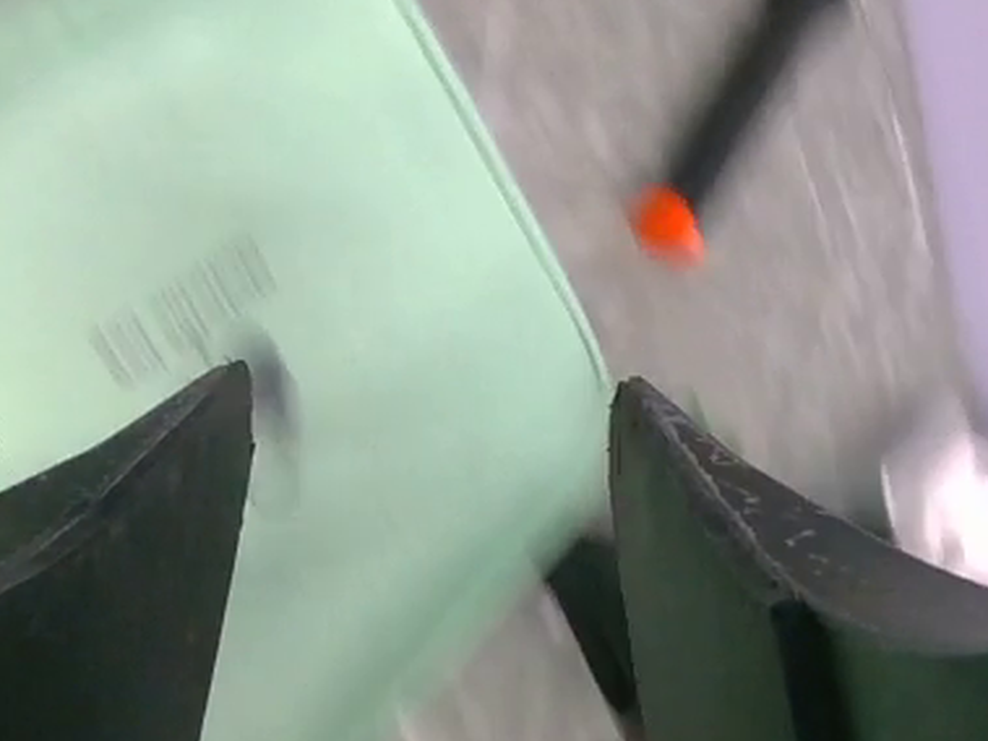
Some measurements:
What's the along-axis gap between the gripper tips and the orange cap in centimeters? A rough figure will do. Say it as you would aloud.
Twenty-seven centimetres

Which direction, left or right, aligns the end effector with the orange cap?
Right

